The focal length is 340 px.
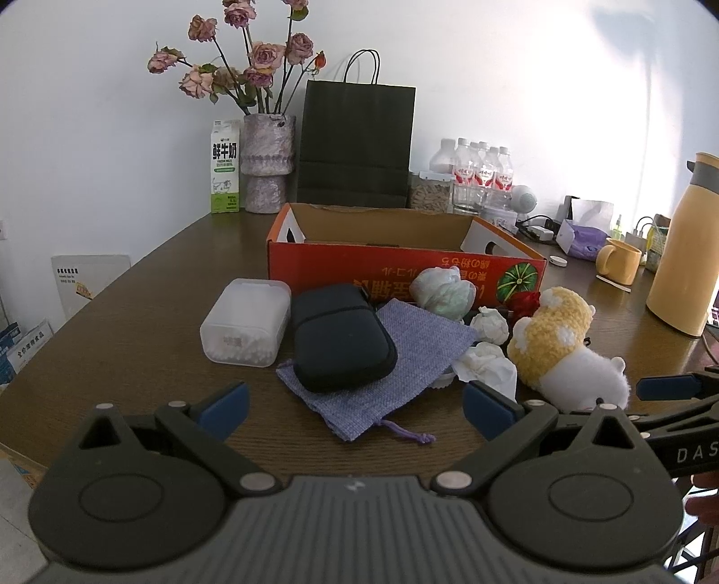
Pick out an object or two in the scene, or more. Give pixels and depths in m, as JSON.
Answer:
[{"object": "black paper bag", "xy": [357, 144], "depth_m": 0.701}, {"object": "milk carton", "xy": [225, 166], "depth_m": 0.716}, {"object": "yellow mug", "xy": [620, 261], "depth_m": 0.542}, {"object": "dark zip pouch", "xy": [342, 337], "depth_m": 0.245}, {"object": "yellow-white plush sheep", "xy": [557, 342], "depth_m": 0.230}, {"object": "purple drawstring bag", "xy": [382, 382], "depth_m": 0.234}]

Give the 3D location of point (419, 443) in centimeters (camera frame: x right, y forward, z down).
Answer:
(4.2, 20.5, 9.5)

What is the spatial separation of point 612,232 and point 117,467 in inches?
46.96

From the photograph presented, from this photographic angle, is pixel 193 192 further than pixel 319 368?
Yes

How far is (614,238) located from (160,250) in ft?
3.986

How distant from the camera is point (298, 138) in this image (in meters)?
0.736

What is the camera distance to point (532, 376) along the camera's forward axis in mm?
239

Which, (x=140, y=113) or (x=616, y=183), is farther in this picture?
(x=616, y=183)

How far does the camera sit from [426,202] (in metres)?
0.767

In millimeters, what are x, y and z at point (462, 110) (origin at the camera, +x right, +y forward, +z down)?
(280, 760, -506)

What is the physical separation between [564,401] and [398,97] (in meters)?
0.692

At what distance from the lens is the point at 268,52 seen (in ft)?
1.673

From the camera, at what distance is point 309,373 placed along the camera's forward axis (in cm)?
21.8

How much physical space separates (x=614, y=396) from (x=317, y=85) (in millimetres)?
774

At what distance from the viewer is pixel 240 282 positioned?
0.309 metres

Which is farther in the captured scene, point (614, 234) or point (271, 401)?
point (614, 234)

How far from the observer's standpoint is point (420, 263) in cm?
34.6

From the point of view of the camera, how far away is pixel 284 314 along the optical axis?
0.289 meters
